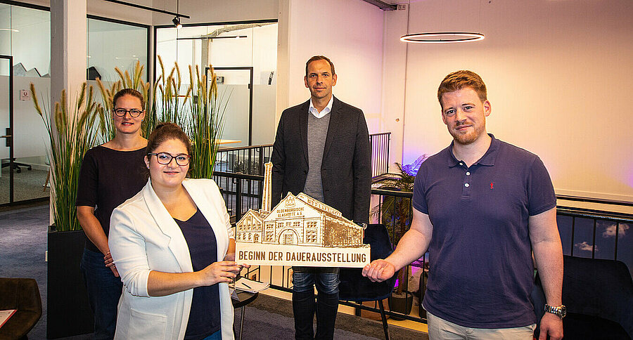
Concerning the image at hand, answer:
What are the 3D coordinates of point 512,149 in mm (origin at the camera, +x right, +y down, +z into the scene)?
(718, -73, 1896)

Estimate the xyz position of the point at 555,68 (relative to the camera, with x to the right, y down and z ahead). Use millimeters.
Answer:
(4302, -1826, 9289)

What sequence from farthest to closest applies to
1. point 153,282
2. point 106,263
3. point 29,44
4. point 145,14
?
point 145,14 → point 29,44 → point 106,263 → point 153,282

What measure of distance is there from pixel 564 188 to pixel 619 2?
3.28 meters

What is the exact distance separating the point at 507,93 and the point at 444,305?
869 centimetres

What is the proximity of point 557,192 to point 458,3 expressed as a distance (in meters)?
4.01

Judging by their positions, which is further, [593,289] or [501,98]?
[501,98]

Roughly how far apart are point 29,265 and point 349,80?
238 inches

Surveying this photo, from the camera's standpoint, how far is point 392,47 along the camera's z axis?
10.9m

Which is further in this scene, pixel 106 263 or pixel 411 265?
pixel 411 265

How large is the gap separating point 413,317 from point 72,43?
11.1 ft

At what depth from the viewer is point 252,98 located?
30.0 feet

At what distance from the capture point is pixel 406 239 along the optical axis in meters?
2.10

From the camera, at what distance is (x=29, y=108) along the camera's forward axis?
7996 mm

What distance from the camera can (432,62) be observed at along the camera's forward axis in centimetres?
1047

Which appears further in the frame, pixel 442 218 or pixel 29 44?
pixel 29 44

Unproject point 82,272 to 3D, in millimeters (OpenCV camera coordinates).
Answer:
(-1241, 543, 2744)

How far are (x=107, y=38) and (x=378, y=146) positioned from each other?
5402 mm

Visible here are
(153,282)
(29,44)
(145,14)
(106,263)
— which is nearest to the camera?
(153,282)

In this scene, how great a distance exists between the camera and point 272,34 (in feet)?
28.3

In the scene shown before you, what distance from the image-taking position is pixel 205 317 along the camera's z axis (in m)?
1.97

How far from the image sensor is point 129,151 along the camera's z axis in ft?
8.89

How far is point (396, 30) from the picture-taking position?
35.4 feet
